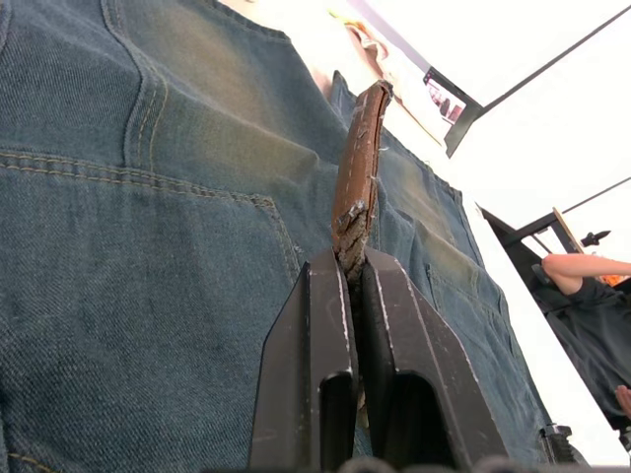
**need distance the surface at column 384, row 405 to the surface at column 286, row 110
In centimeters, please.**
31.0

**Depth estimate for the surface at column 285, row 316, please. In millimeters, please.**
71

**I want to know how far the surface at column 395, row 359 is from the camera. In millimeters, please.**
61

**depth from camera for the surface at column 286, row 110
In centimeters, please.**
34.0

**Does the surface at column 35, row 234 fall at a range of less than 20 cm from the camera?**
Yes.

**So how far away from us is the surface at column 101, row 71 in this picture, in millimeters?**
195

